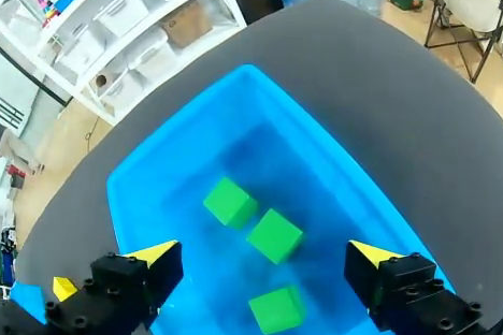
6.7cm wide hole, the green cubes pass or not
(A) No
(B) Yes
(B)

Find the depth of the green cubes.
(A) 15cm
(B) 28cm
(C) 52cm
(A)

